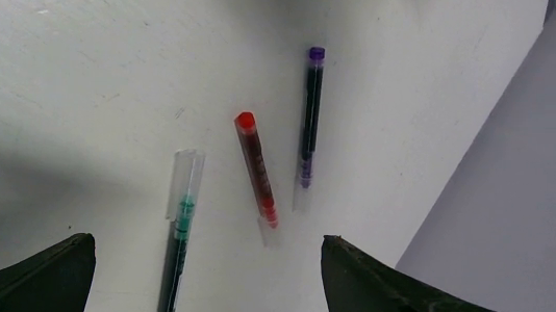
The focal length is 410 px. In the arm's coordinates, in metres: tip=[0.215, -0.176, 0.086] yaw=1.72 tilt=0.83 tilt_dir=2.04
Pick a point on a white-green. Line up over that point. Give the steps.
White-green: at (175, 245)
Going straight down, the gripper lands at: (97, 167)
Error right in the image ~ 0.037 m
Error up in the image ~ -0.072 m
Image right, in the arm's axes = (cos(yaw), sin(yaw)) = (cos(1.72), sin(1.72)) = (-0.149, 0.989)
Image up, in the arm's axes = (-sin(yaw), cos(yaw)) = (-0.989, -0.149)
Move = error right * image right + error up * image up = 0.037 * (-0.149, 0.989) + (-0.072) * (-0.989, -0.149) = (0.066, 0.047) m
Goal = tip + move = (0.215, -0.176) + (0.066, 0.047) = (0.281, -0.129) m
Length of the move = sqrt(0.066**2 + 0.047**2) = 0.081 m
Lined up before moving (within 0.02 m)? 0.081 >= 0.02, so no
